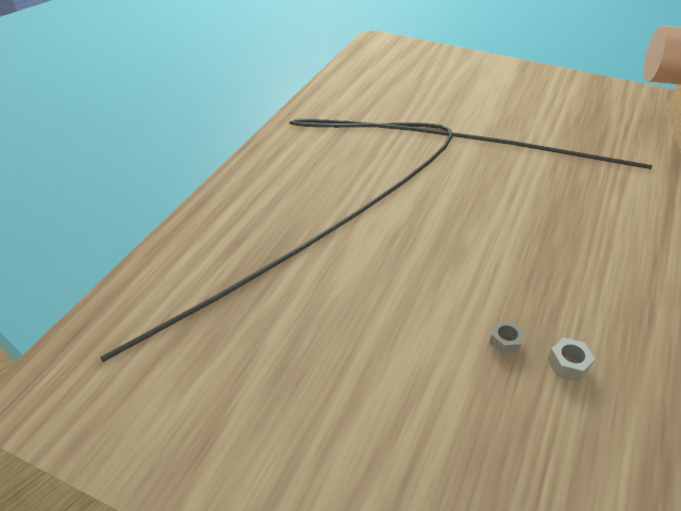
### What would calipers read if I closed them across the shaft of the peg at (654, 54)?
About 40 mm.

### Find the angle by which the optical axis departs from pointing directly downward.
About 46 degrees.

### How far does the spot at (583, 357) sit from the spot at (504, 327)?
About 43 mm.

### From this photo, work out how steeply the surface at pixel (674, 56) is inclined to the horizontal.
About 69 degrees.

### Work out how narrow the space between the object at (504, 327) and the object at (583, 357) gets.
About 16 mm.

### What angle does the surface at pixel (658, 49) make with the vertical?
About 0 degrees.

